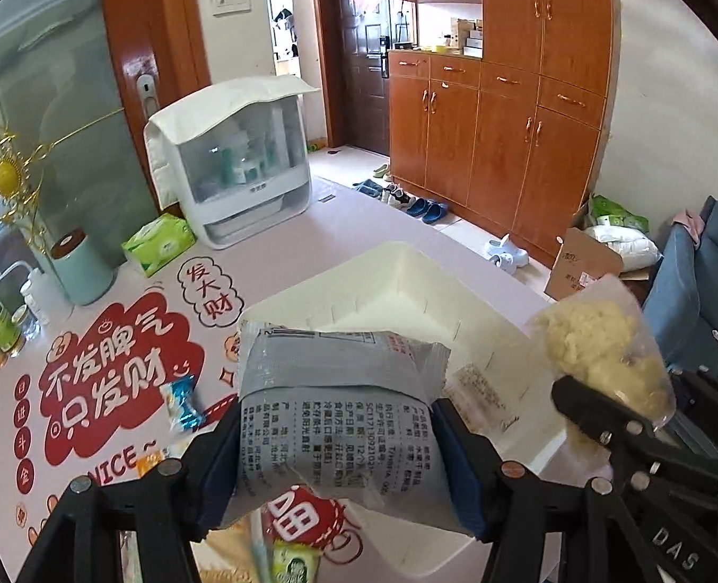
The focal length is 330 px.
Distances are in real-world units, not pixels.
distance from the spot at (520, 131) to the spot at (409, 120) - 75.5 cm.
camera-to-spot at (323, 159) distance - 284.8 cm.
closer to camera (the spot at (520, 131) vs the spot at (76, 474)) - The spot at (76, 474).
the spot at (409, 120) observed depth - 186.9 cm.
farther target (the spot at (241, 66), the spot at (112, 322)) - The spot at (241, 66).
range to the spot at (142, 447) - 29.0 cm.
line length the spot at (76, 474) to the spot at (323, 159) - 298.3 cm.
